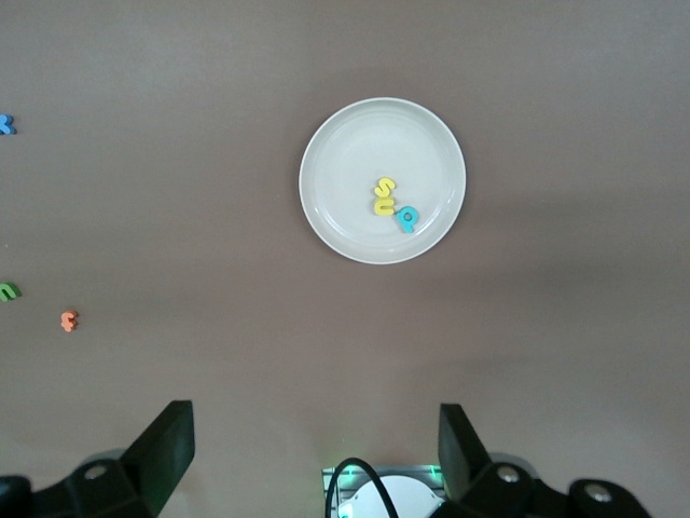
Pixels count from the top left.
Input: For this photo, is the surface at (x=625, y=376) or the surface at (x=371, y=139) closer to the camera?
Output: The surface at (x=371, y=139).
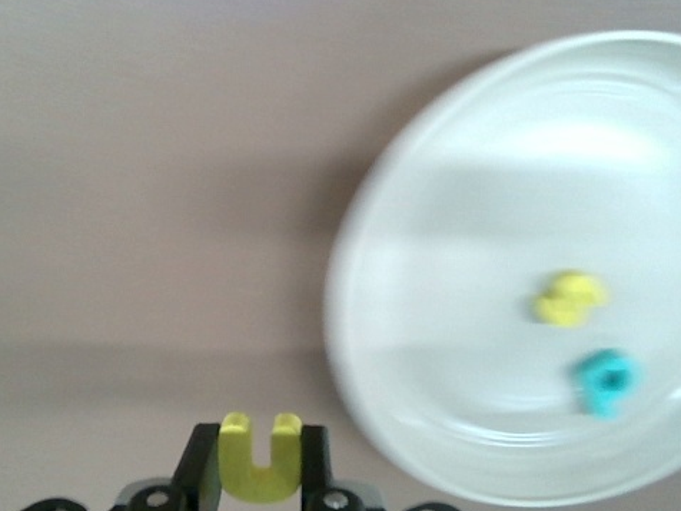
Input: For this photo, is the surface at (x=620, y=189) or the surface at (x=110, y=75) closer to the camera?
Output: The surface at (x=110, y=75).
